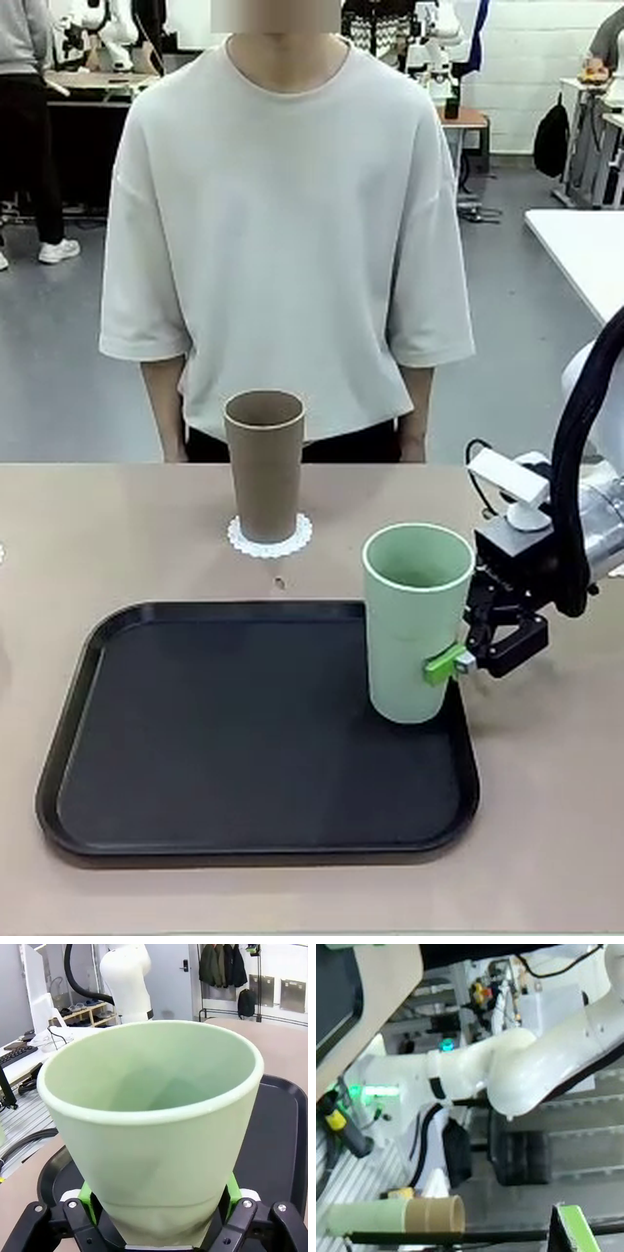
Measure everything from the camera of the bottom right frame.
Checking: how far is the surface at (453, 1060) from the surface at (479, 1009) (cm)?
Estimated: 155.1cm.

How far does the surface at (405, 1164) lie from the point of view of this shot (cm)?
Roughly 133.4cm from the viewpoint.

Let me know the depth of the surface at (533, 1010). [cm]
It's 261.1cm away.

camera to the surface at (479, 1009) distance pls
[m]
The surface at (479, 1009) sits about 2.561m away.

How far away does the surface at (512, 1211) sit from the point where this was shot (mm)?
The surface at (512, 1211) sits about 3942mm away.

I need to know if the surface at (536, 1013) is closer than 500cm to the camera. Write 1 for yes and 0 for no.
1

